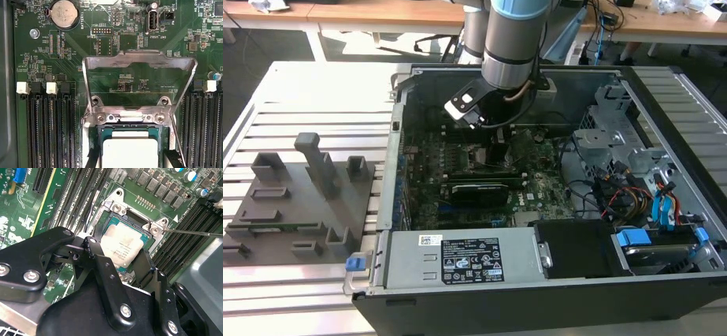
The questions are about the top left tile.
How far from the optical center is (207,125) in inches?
6.12

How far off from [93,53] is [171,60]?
68 mm

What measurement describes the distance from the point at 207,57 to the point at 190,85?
0.027m

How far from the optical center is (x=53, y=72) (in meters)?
0.155

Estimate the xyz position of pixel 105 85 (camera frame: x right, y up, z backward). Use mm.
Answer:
(-5, -1, -156)

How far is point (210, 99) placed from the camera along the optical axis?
0.152m

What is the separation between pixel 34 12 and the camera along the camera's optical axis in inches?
5.95

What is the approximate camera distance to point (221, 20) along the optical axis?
15.1 centimetres

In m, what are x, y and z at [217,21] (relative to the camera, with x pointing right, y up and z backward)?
(0.085, 0.051, -0.151)

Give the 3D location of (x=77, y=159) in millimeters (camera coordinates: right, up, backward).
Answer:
(-28, -62, -161)

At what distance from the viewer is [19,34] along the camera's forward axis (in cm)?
15.3

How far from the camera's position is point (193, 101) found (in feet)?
0.504

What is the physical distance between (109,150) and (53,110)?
5.4 centimetres

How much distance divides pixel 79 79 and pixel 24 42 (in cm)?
5.1

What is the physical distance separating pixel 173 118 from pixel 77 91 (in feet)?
0.263

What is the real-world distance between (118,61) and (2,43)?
92mm

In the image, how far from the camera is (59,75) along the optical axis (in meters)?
0.155

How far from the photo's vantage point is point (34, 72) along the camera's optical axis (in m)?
0.156
